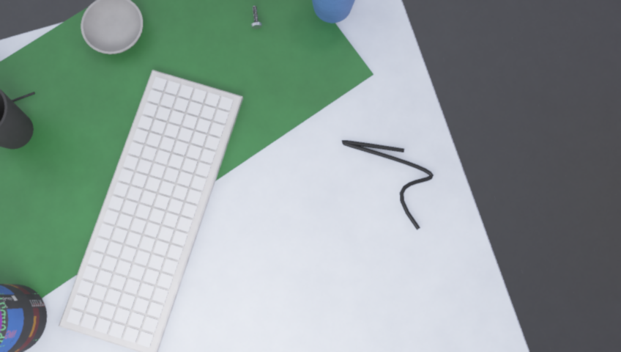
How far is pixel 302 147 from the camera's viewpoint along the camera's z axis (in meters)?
0.859

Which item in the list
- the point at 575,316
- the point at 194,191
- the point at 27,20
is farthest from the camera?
the point at 27,20

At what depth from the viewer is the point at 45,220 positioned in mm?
836

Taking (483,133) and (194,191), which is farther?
(483,133)

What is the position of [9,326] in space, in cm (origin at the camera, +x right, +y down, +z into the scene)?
(-33.8, 16.9, 70.5)

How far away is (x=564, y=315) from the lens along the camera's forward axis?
165.5 cm

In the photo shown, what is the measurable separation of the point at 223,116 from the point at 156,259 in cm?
20.9

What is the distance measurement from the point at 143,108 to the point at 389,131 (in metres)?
0.337

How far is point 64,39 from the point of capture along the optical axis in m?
0.883

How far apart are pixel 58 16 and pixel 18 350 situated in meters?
1.277

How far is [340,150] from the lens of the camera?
0.859 meters

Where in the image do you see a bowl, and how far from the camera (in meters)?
[112,26], 0.882 meters

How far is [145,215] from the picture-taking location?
821 mm

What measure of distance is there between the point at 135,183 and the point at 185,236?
0.321 feet

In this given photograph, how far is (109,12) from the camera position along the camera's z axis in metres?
0.884

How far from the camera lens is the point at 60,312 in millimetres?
818

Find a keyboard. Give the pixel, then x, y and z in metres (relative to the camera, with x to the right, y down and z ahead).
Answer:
(151,213), at (-0.207, 0.049, 0.822)

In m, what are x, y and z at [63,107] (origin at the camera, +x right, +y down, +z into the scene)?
(-0.340, -0.094, 0.865)

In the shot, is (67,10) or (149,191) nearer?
(149,191)
